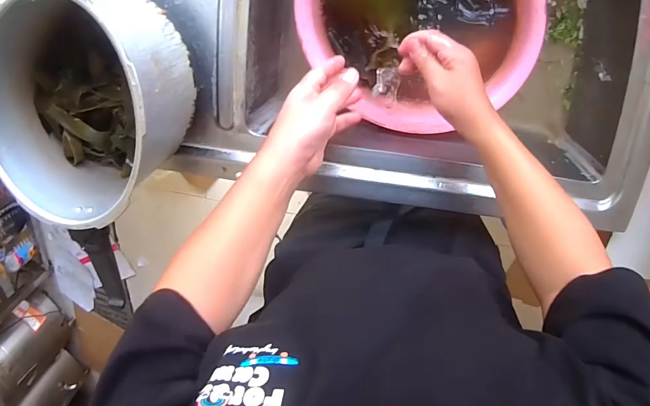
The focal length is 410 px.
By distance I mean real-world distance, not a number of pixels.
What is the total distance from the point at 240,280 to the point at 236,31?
293 millimetres

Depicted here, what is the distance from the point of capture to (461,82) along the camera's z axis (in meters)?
0.39

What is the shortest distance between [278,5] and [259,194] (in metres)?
0.36

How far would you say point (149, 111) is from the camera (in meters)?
0.37

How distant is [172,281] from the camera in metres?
0.36

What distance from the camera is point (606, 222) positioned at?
19.15 inches

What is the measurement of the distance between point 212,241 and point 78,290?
2034 millimetres

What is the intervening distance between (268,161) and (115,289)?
297 millimetres

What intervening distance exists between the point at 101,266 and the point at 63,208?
92 millimetres

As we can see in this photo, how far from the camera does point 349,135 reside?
584 mm

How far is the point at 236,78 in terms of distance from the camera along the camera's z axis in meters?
0.48

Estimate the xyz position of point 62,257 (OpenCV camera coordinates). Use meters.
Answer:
(-1.392, 0.313, 1.826)

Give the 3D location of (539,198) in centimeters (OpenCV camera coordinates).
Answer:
(20.3, -0.2, 34.8)

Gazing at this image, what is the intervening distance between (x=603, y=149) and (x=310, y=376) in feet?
1.62

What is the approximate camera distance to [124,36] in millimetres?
322

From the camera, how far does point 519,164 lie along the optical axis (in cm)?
36.0

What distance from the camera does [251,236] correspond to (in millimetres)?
388

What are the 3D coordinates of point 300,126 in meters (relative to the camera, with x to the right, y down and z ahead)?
(-0.024, -0.075, 0.390)
